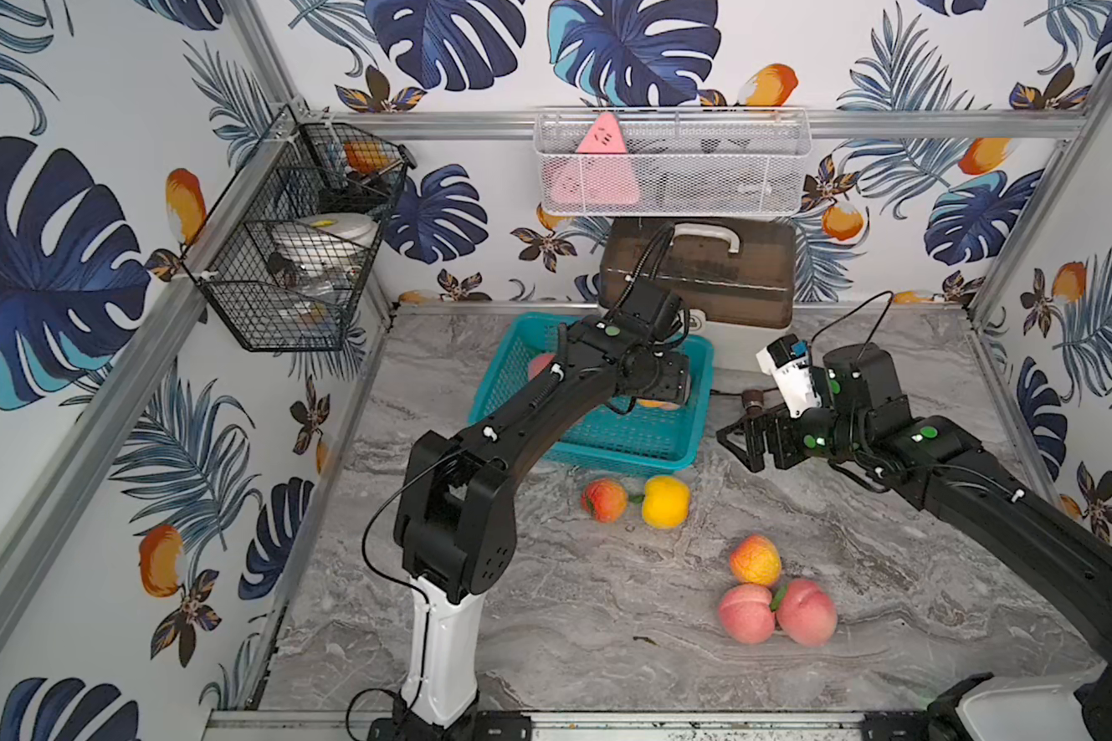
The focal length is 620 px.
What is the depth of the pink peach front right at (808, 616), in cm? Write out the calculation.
Edge pixels: (785, 593), (830, 638)
Real span ~ 8.1 cm
Apparent span = sqrt((830 - 785)**2 + (638 - 593)**2) = 64 px
Depth = focal length * real span / apparent span = 620 * 8.1 / 64 = 78.5 cm
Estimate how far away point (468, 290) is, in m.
1.265
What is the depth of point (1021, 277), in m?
1.150
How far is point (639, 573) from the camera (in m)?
0.906
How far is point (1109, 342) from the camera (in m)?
0.919
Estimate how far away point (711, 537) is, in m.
0.941
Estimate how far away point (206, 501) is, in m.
0.776
